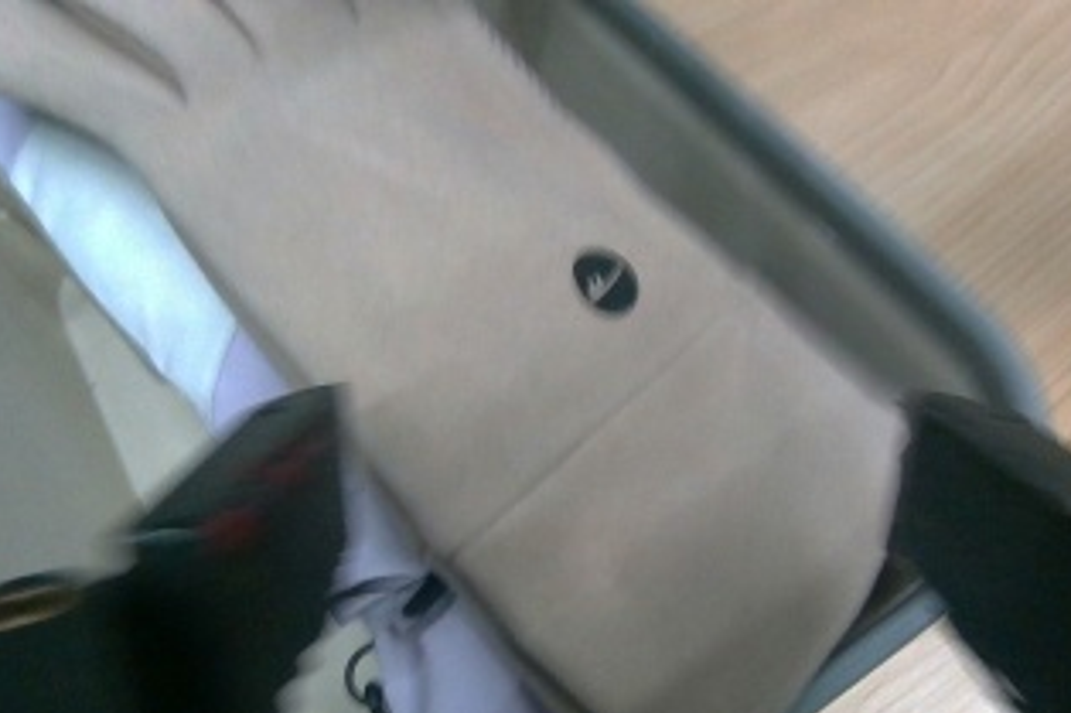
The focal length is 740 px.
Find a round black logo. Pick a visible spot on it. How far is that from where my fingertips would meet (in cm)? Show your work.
Where the fingertips would meet: pixel (619, 459), depth ≈ 11.4 cm
Round black logo: pixel (608, 288), depth ≈ 14.6 cm
Forward = object depth − fingertip depth = 14.6 − 11.4 = 3.2 cm
Right of the fingertips ≈ 0.1 cm
Down from the fingertips ≈ -3.1 cm
Distance = √(forward² + right² + down²) = √(3.2² + 0.1² + (-3.1)²) = 4.5 cm
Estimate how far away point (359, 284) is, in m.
0.14
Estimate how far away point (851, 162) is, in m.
0.27
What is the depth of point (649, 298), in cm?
14.7
